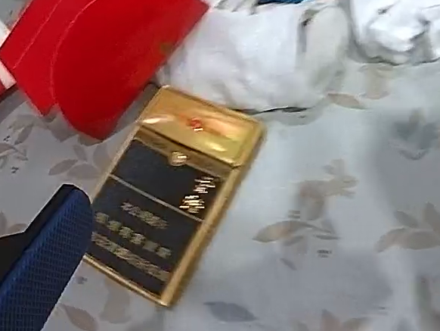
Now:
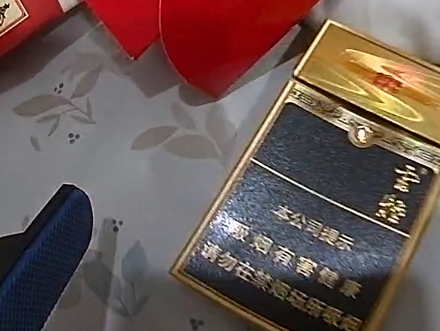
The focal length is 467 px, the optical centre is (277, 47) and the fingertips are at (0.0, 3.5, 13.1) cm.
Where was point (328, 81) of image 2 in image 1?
[158, 125]
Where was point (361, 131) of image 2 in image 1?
[177, 156]
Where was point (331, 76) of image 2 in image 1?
[160, 122]
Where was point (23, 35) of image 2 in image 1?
out of view
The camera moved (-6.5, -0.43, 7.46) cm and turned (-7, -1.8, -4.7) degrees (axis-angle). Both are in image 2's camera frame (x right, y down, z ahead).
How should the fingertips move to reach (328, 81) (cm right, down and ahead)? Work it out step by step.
Same point in image 1: (158, 125)
Lens distortion: small
Without the rotation = (158, 125) rotated by (7, 1.8, 4.7) degrees = (171, 58)
Disparity in x = 171 - 328 = -157 px
Pixels from centre = 171 - 277 = -106 px
Depth = (focal length * move right - pixels from centre * move ahead) / disparity = (467 * (-6.5) - (-106) * 7.46) / (-157) = (-3035.5 - (-790.76)) / (-157) = -2244.74 / (-157) = 14.3 cm
Right of the camera = (x - centre x) * depth / focal length = (328 - 277) * 14.3 / 467 = 1.6 cm
Down from the camera = (y - centre y) * depth / focal length = (81 - 47) * 14.3 / 467 = 1.0 cm
From the fingertips = (right, down, depth) - fingertips = (1.6, 1.0, 14.3) - (0.0, 3.5, 13.1) = (1.6, -2.5, 1.2) cm
Would closing now pinch that exact spot? no
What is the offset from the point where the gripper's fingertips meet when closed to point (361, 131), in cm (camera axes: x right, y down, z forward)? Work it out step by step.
Same point in image 1: (177, 156)
Lens distortion: small
Without the rotation = (177, 156) rotated by (7, 1.8, 4.7) degrees = (188, 89)
Disparity in x = 188 - 361 = -173 px
Pixels from centre = 188 - 277 = -89 px
Depth = (focal length * move right - pixels from centre * move ahead) / disparity = (467 * (-6.5) - (-89) * 7.46) / (-173) = (-3035.5 - (-663.94)) / (-173) = -2371.56 / (-173) = 13.7 cm
Right of the camera = (x - centre x) * depth / focal length = (361 - 277) * 13.7 / 467 = 2.5 cm
Down from the camera = (y - centre y) * depth / focal length = (131 - 47) * 13.7 / 467 = 2.5 cm
From the fingertips = (right, down, depth) - fingertips = (2.5, 2.5, 13.7) - (0.0, 3.5, 13.1) = (2.5, -1.0, 0.6) cm
Would closing now pinch that exact spot? maybe
